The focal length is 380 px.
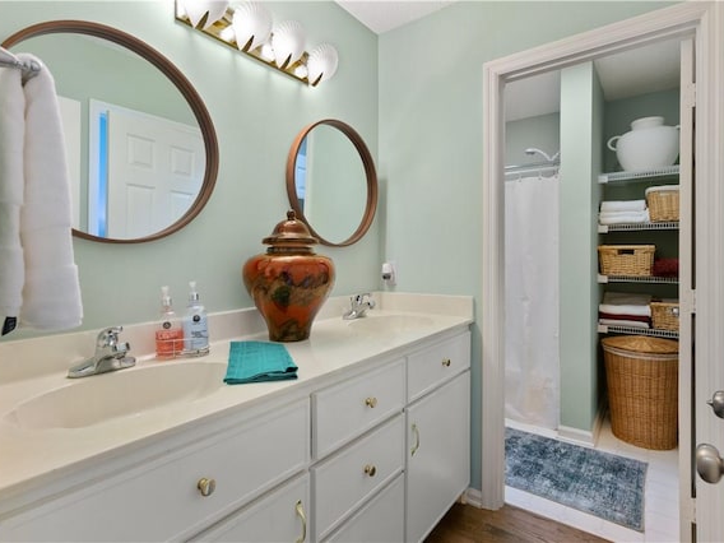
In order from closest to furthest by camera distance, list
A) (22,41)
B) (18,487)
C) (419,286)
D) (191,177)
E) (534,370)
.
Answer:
(18,487) → (22,41) → (191,177) → (419,286) → (534,370)

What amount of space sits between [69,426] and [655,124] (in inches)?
130

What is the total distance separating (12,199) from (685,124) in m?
1.92

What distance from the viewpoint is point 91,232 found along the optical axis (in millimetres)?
1077

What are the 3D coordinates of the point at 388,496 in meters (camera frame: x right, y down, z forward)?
(0.09, 0.73, 1.25)

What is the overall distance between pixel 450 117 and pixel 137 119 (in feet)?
4.48

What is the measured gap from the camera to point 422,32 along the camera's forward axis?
1.98m

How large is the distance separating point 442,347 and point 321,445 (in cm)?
73

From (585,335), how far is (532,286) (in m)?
0.45

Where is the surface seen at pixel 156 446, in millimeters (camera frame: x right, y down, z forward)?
(-353, 302, 665)

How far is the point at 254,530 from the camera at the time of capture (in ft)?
2.73

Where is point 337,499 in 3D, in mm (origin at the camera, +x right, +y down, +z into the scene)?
(-67, 619, 1042)

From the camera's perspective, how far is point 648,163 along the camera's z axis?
245 cm

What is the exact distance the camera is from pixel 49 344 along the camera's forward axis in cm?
99

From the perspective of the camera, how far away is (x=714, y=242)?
1.26 meters

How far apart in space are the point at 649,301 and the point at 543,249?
776 millimetres

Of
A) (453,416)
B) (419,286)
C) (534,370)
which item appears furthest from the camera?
(534,370)

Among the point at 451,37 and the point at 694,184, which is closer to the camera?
the point at 694,184

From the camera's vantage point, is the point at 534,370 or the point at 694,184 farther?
the point at 534,370

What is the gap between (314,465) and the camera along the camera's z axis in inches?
38.3

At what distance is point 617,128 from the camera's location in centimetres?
301

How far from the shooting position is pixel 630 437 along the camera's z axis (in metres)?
2.33

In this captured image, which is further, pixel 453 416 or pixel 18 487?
pixel 453 416
